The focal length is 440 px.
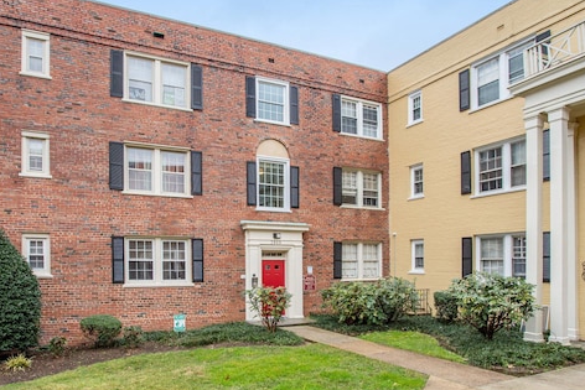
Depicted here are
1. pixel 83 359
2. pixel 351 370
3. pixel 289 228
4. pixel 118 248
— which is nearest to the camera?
pixel 351 370

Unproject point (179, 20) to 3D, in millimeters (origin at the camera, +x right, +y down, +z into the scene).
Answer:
(-3510, -5399, 13454)

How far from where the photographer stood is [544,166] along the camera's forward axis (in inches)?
463

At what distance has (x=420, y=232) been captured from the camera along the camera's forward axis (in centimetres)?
1563

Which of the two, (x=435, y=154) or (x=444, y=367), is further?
(x=435, y=154)

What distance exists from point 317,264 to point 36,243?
28.4ft

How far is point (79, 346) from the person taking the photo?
1100cm

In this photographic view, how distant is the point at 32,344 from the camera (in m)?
9.56

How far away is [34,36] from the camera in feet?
37.6

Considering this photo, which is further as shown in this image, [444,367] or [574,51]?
[574,51]

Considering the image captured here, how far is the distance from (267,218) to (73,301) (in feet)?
20.3

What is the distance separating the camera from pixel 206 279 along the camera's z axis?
43.4 feet

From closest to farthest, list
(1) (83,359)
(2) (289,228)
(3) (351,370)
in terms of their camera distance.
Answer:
1. (3) (351,370)
2. (1) (83,359)
3. (2) (289,228)

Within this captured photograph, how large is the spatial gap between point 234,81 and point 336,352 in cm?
901

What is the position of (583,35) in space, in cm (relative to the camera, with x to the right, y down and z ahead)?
(628, -347, 989)

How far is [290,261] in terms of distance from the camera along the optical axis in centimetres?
1468

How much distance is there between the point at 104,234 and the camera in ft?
39.0

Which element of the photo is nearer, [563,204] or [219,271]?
[563,204]

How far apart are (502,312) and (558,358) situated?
1.28m

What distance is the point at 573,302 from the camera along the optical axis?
408 inches

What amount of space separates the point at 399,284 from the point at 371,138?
6232mm

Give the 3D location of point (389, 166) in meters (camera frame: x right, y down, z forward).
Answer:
(3.72, -1.10, 17.17)

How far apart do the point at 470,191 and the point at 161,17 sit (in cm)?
1082
